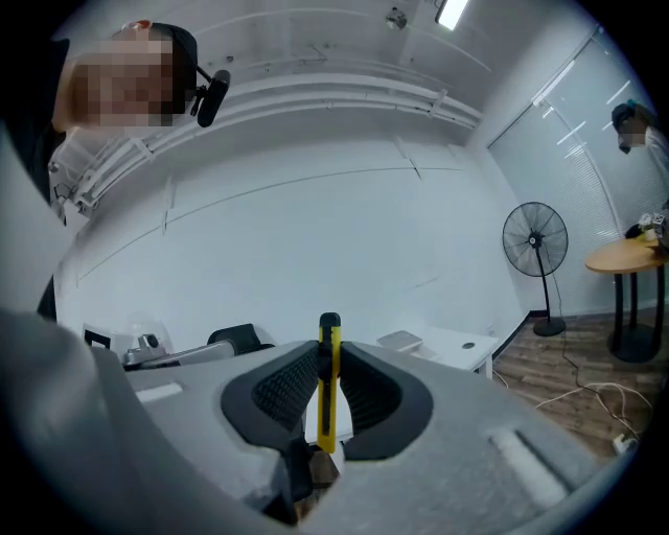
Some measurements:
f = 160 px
farther from camera (the point at (256, 221) vs the point at (475, 232)): point at (475, 232)
further back: the point at (253, 339) or the point at (212, 259): point at (212, 259)
lens-to-point at (348, 278) distance (cm): 106.8
